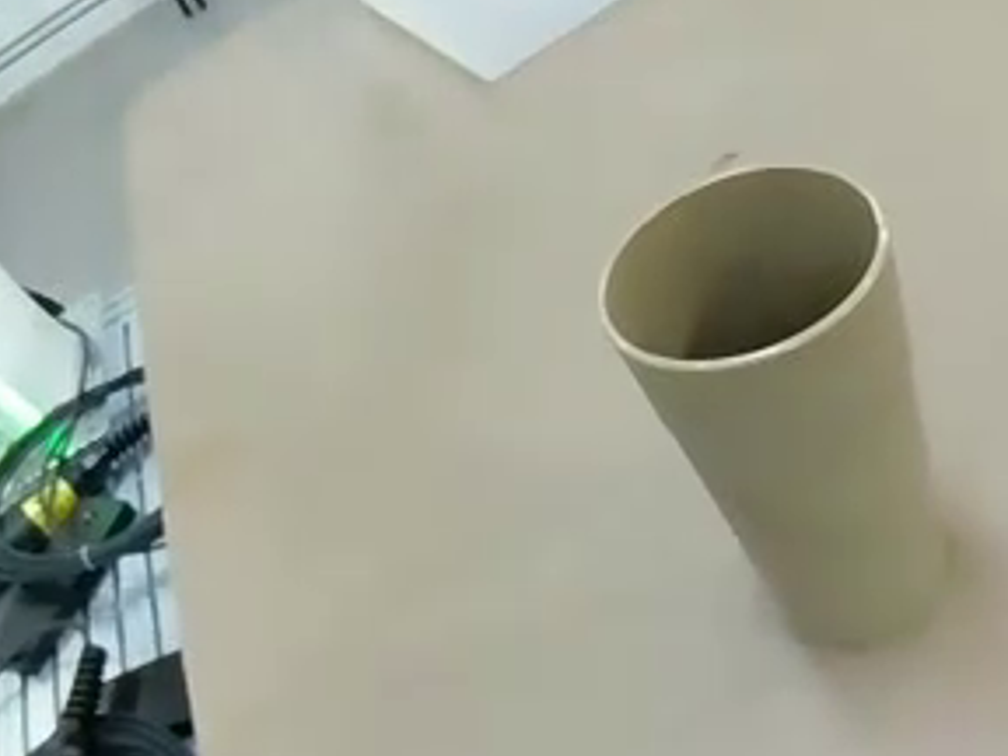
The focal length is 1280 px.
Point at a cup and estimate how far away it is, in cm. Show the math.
Pixel: (782, 404)
Edges: (670, 433), (914, 388)
Apparent size = √((914 − 670)² + (433 − 388)²) = 248 px
Physical size ≈ 7.2 cm
Distance from the camera = focal length × physical size / apparent size = 1280 × 7.2 / 248 = 37.2 cm
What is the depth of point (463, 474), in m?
0.582
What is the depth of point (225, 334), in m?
0.744
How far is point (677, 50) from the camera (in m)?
0.758
